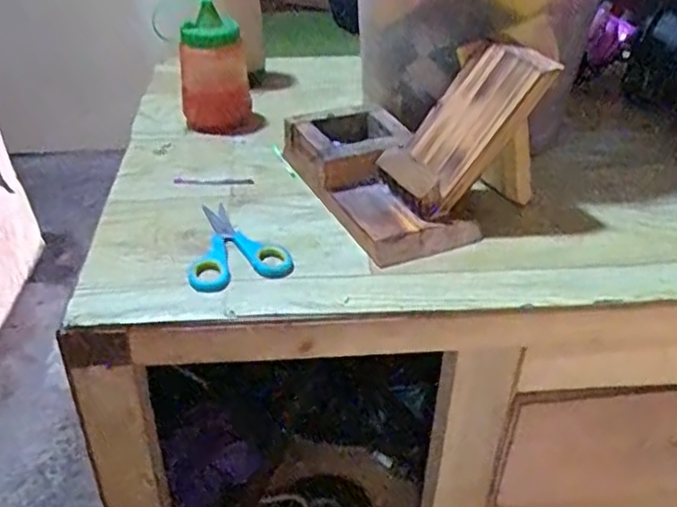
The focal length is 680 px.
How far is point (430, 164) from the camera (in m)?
0.539
